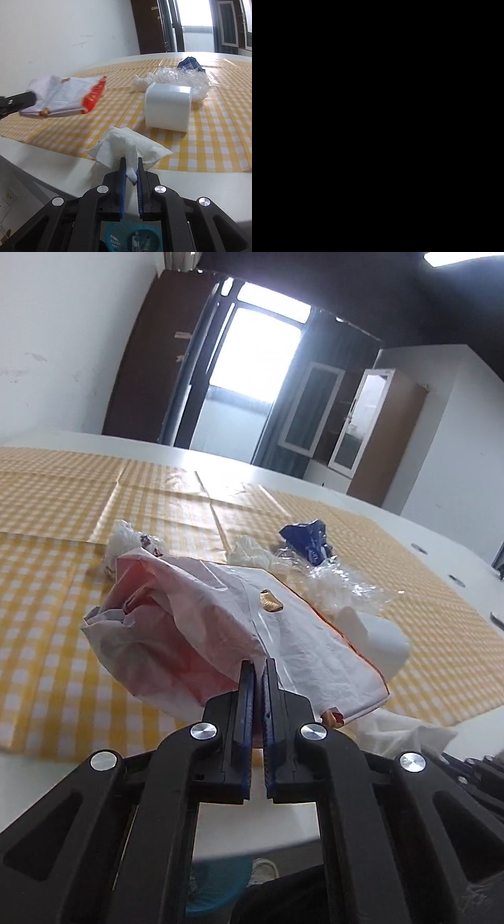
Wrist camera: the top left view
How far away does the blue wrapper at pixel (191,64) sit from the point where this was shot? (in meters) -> 0.347m.
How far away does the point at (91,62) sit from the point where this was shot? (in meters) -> 1.169m.
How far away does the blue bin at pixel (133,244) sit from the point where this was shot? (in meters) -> 0.572m.
